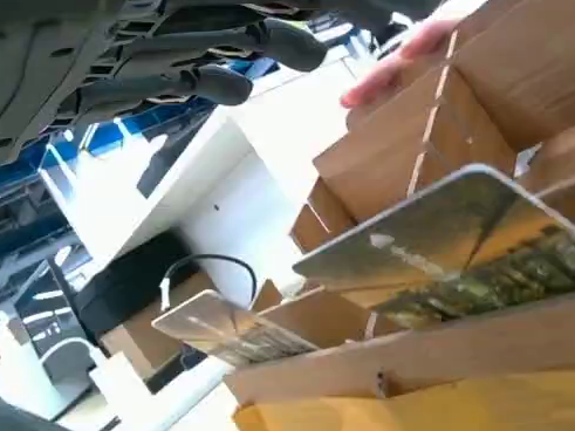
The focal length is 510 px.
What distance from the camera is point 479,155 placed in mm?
204

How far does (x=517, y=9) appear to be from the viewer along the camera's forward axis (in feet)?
0.653

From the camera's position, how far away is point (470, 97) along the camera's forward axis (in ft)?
0.729

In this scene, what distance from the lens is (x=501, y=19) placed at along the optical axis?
20.4 cm

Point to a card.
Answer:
(464, 245)

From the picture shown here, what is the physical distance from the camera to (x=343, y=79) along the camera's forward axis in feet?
2.071

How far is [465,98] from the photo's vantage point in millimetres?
218

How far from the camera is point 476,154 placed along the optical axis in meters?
0.203

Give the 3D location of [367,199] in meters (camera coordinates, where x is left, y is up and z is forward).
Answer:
(-0.045, 0.009, 0.285)

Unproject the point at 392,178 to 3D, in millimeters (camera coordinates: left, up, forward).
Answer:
(-57, 20, 270)

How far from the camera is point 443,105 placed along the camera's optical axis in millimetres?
200
